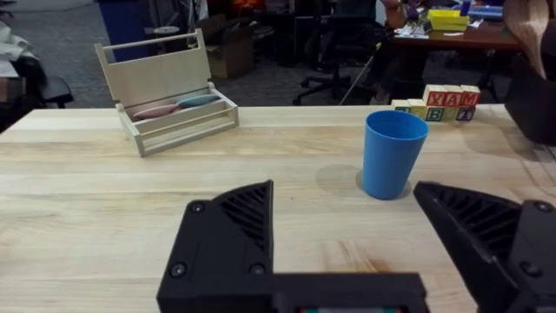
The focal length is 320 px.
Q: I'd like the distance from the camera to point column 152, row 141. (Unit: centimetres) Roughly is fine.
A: 57 centimetres
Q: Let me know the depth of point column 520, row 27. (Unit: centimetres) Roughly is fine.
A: 49 centimetres
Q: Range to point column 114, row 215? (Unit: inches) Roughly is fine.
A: 17 inches
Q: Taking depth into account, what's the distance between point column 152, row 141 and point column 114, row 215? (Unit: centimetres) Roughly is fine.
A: 17 centimetres
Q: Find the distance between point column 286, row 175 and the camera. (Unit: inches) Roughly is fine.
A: 19 inches
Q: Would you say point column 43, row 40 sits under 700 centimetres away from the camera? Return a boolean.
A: true
